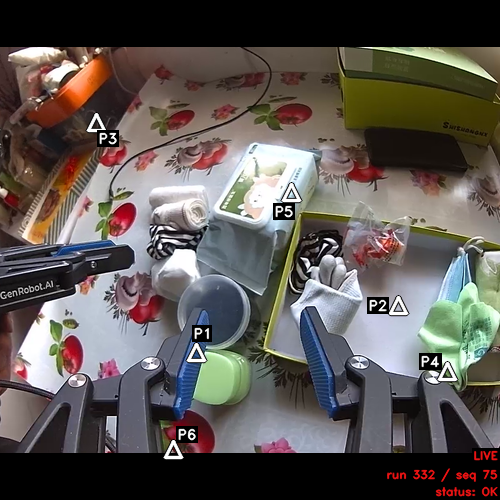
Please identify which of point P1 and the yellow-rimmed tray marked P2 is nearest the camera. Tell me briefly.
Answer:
Looks like point P1.
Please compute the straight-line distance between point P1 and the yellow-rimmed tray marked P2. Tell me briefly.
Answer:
About 22.5 cm, straight-line.
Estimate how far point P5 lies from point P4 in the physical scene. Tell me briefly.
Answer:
About 24.3 cm, straight-line.
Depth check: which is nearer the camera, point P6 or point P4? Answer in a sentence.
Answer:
It looks like point P4 is nearer.
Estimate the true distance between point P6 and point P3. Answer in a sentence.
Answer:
The distance is about 75.6 cm.
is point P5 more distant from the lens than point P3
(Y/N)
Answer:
N.
